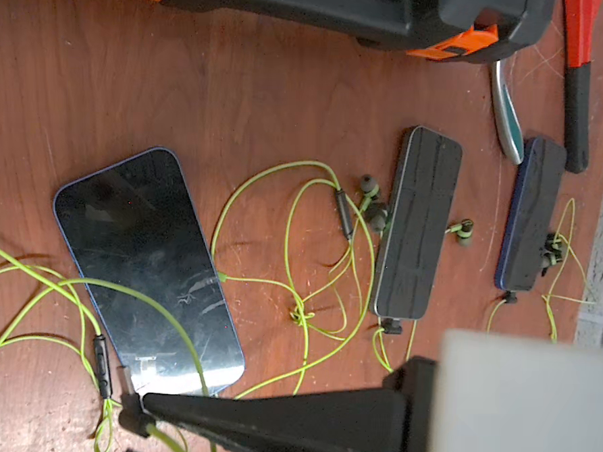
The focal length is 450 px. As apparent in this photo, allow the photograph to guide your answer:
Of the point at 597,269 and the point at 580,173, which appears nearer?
the point at 580,173

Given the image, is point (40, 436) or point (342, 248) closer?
point (40, 436)

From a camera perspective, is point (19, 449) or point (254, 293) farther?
point (254, 293)

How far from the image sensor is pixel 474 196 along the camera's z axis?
47.7cm

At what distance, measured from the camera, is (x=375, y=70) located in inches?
14.52

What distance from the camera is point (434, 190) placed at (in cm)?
42.1

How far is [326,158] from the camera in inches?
13.54

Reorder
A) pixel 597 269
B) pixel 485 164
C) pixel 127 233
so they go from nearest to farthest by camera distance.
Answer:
pixel 127 233, pixel 485 164, pixel 597 269

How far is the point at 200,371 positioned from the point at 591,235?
1.950ft

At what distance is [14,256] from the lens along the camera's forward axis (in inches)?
8.13

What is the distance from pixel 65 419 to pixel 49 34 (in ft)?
0.63

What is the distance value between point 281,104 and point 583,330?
65.5cm

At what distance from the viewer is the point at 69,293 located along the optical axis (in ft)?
0.74

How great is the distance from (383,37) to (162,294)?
19.9 cm

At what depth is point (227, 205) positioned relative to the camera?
11.40 inches

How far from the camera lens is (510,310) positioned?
556mm

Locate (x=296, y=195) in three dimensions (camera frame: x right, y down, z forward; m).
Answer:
(-0.007, -0.018, 0.327)

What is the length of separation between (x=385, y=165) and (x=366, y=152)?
26 millimetres

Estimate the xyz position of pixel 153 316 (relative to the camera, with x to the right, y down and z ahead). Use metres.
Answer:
(-0.088, 0.050, 0.251)

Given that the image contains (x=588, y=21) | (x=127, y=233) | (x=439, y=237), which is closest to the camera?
(x=127, y=233)

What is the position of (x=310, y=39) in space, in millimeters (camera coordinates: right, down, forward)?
(2, -116, 324)

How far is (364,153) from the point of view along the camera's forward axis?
14.54 inches

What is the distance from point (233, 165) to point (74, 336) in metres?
0.14
